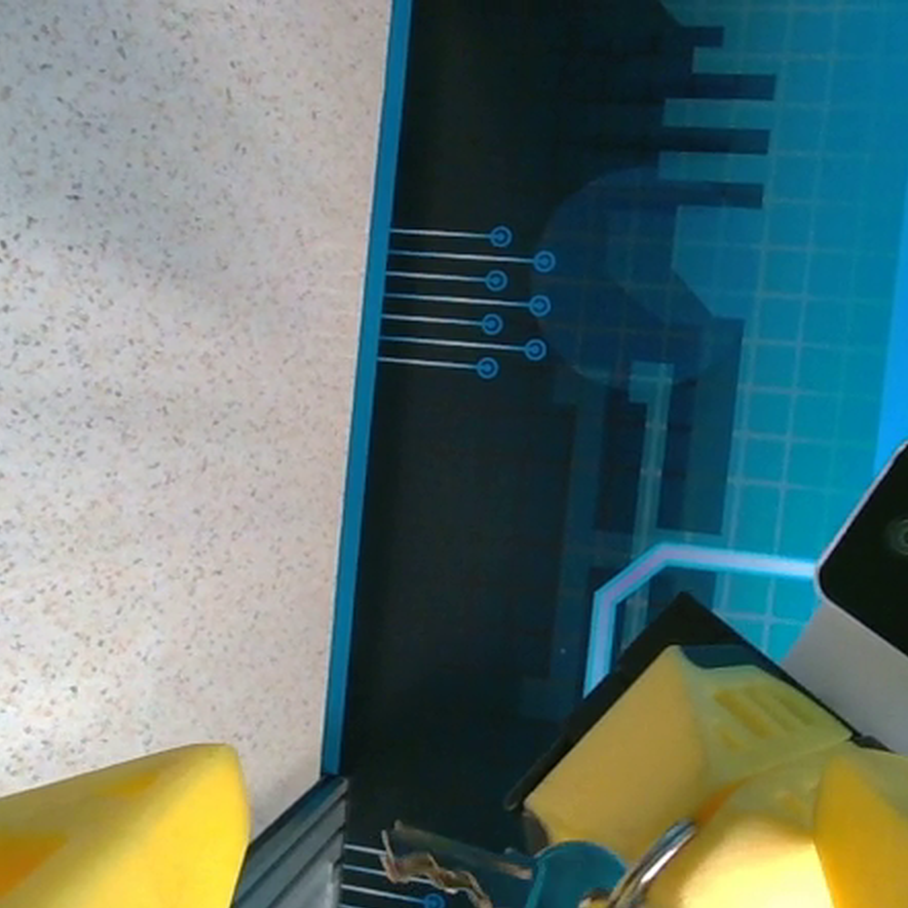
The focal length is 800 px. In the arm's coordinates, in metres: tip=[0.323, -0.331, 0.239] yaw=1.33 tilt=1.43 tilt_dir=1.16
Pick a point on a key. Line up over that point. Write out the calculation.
Key: pixel (547, 894)
Spot straight below the gripper: (528, 785)
Error right in the image ≈ -0.008 m, after correcting for the viewing angle (in raw pixels, the point is right of the landing spot)
Error up in the image ≈ -0.010 m
Image right, in the arm's axes = (cos(yaw), sin(yaw)) = (cos(1.33), sin(1.33)) = (0.238, 0.971)
Image up, in the arm's axes = (-sin(yaw), cos(yaw)) = (-0.971, 0.238)
Move = error right × image right + error up × image up = -0.008 × (0.238, 0.971) + (-0.010) × (-0.971, 0.238) = (0.008, -0.010) m
Target = tip + move = (0.323, -0.331) + (0.008, -0.010) = (0.331, -0.341) m
Distance to move = √(0.008² + (-0.010)²) = 0.013 m
Lined up before moving (within 0.02 m)? 0.013 < 0.02, so yes
